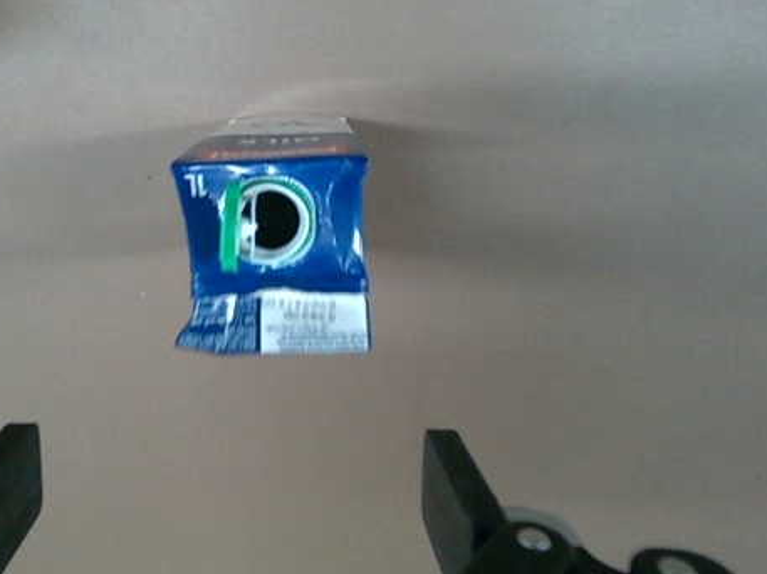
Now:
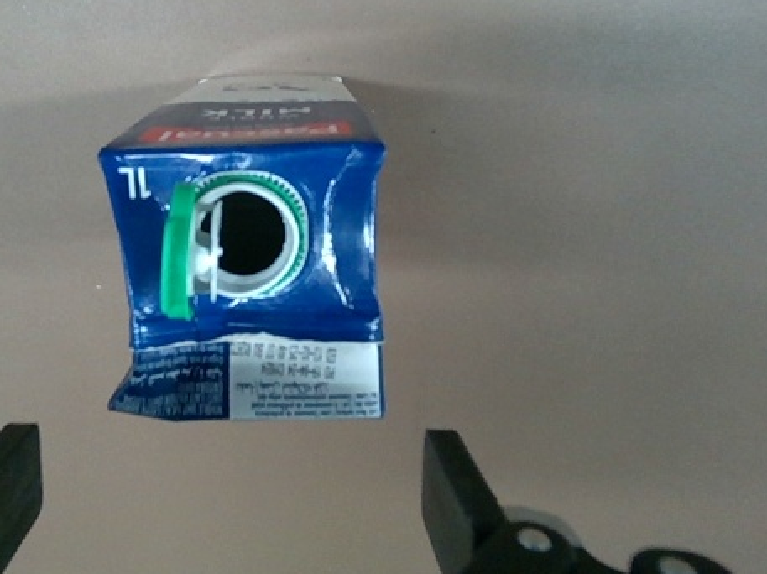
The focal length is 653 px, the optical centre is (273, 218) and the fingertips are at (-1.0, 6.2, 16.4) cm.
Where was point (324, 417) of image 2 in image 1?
[328, 352]
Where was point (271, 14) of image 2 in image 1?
[287, 67]
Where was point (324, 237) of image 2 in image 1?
[327, 222]
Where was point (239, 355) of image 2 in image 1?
[267, 307]
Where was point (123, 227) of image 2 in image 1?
[187, 217]
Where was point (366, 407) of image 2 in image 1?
[358, 344]
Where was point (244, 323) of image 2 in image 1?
[271, 282]
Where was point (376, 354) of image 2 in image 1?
[364, 304]
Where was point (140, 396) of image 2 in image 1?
[197, 335]
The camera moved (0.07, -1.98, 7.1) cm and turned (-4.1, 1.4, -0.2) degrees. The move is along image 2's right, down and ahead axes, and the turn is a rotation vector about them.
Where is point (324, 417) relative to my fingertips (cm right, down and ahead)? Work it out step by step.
Match in image 1: (328, 352)
Lens distortion: small
Without the rotation = (328, 352) rotated by (4.1, -1.4, 0.2) degrees = (311, 304)
Shift in y = 304 - 417 = -113 px
Pixels from centre = 304 - 218 = 86 px
Depth = (focal length * move down - pixels from centre * move ahead) / shift = (653 * (-1.98) - 86 * 7.1) / (-113) = (-1292.94 - 610.6) / (-113) = -1903.54 / (-113) = 16.8 cm
Right of the camera = (x - centre x) * depth / focal length = (324 - 273) * 16.8 / 653 = 1.3 cm
Down from the camera = (y - centre y) * depth / focal length = (417 - 218) * 16.8 / 653 = 5.1 cm
From the fingertips = (right, down, depth) - fingertips = (1.3, 5.1, 16.8) - (-1.0, 6.2, 16.4) = (2.3, -1.1, 0.4) cm
Between the fingers? maybe
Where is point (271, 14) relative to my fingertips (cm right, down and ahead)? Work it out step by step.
Match in image 1: (287, 67)
Lens distortion: small
Without the rotation = (287, 67) rotated by (4.1, -1.4, 0.2) degrees = (272, 17)
Shift in y = 17 - 14 = 3 px, too small to triangulate
Estimated depth ≈ 33.1 cm
Right of the camera = (x - centre x) * depth / focal length = (271 - 273) * 33.1 / 653 = -0.1 cm
Down from the camera = (y - centre y) * depth / focal length = (14 - 218) * 33.1 / 653 = -10.3 cm
From the fingertips = (right, down, depth) - fingertips = (-0.1, -10.3, 33.1) - (-1.0, 6.2, 16.4) = (0.9, -16.5, 16.7) cm
Between the fingers? no
